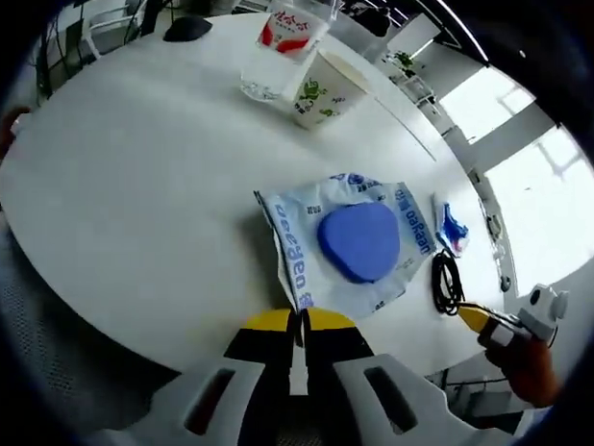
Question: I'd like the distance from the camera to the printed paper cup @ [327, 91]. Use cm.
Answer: Seen from the camera, the printed paper cup @ [327, 91] lies at a depth of 16.0 cm.

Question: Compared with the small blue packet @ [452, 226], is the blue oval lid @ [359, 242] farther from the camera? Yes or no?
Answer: no

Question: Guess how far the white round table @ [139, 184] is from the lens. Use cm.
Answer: The white round table @ [139, 184] lies at roughly 10.5 cm from the camera.

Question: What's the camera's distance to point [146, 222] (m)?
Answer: Point [146, 222] appears at a camera distance of 0.101 m.

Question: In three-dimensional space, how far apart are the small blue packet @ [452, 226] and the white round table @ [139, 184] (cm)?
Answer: The real-world distance between the small blue packet @ [452, 226] and the white round table @ [139, 184] is approximately 46.0 cm.

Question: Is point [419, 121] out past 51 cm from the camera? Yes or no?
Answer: yes

